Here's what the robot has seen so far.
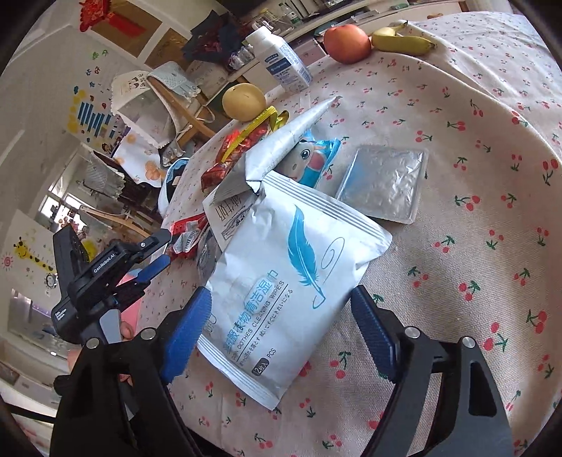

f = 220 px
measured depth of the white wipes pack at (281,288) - 125 millimeters
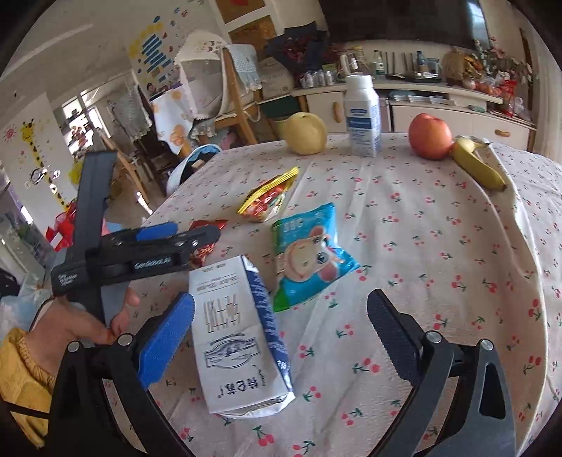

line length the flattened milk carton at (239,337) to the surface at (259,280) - 57 millimeters
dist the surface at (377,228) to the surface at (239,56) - 1423 millimeters
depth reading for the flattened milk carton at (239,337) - 132 millimeters
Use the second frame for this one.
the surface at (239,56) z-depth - 1015 millimeters
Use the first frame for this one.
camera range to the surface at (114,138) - 1813 millimeters
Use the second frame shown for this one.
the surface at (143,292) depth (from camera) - 235 millimeters
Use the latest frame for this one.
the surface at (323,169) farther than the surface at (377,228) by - 116 millimeters
